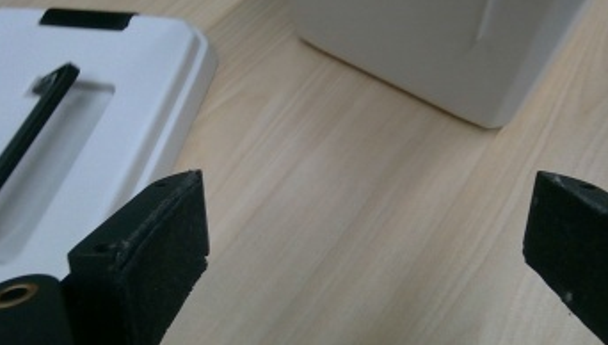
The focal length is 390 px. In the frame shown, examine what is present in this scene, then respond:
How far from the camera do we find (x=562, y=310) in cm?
17.0

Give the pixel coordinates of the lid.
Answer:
(52, 118)

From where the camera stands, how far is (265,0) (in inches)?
11.80

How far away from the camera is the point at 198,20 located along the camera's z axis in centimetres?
30.1

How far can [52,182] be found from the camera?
220mm

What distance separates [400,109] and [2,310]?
0.211 metres

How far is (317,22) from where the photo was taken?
0.238 meters

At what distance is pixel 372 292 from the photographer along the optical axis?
0.614 ft

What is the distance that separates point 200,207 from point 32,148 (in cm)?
19.2

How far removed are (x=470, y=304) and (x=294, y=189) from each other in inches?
4.23

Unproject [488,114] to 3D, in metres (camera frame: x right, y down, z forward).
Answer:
(0.099, -0.031, 0.200)

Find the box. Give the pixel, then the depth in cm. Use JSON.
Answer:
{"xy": [436, 22], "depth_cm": 17.9}

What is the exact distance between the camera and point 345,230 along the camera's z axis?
0.204 m

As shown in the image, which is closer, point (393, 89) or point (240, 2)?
point (393, 89)

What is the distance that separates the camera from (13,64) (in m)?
0.260

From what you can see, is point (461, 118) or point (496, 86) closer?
point (496, 86)

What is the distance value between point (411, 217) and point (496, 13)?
0.345 feet

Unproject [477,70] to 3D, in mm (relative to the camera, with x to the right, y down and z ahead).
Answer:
(86, -51, 184)

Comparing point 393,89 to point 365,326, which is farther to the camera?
point 393,89
